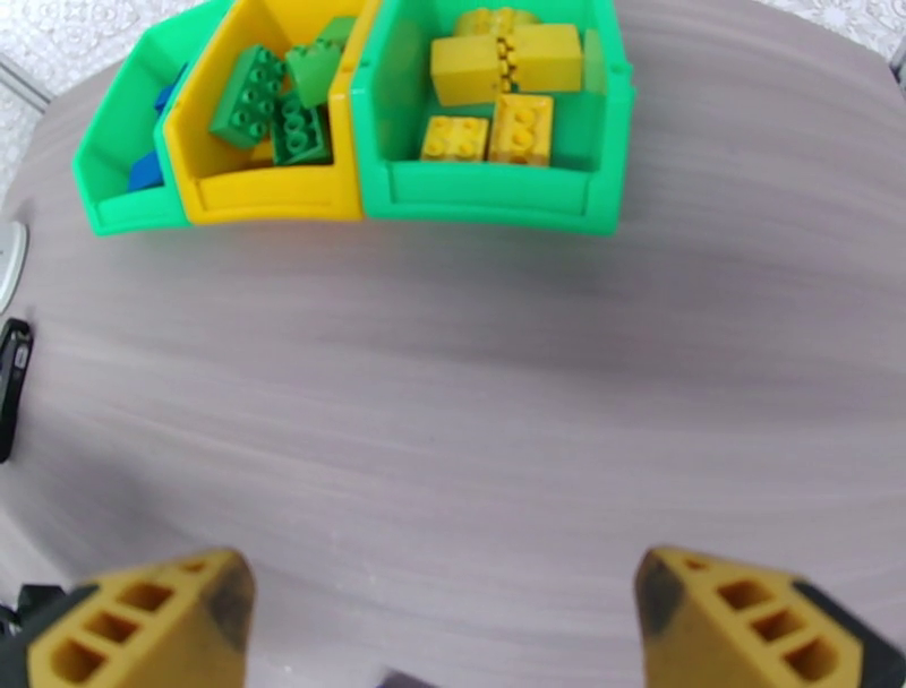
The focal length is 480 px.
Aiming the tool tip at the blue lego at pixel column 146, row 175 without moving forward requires 8.6 inches to the left and 2.8 inches up.
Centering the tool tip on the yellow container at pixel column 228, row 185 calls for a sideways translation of 4.9 inches to the left.
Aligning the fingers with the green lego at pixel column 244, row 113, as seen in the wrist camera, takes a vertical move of 3.9 inches up.
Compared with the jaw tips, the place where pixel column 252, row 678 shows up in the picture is lower.
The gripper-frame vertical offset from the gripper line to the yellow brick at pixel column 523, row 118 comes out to 3.4 inches up.
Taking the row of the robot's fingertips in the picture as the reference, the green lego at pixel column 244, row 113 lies above it.
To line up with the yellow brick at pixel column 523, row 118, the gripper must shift right.
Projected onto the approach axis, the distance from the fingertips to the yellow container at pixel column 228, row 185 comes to 7.4 inches.
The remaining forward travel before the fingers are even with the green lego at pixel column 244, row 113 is 8.4 inches.
